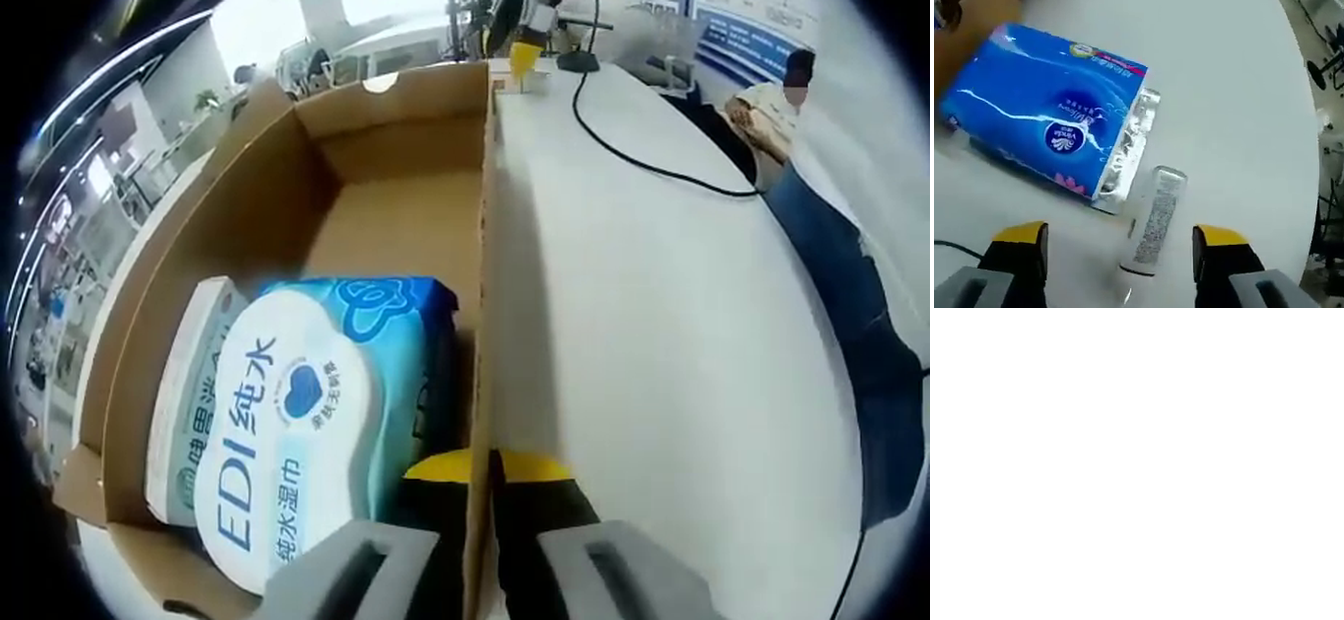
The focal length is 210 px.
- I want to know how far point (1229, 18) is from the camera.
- About 263 millimetres
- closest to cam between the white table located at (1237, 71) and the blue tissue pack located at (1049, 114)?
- The blue tissue pack
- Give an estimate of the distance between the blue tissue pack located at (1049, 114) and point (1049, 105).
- About 6 millimetres
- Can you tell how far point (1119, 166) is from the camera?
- About 170 millimetres
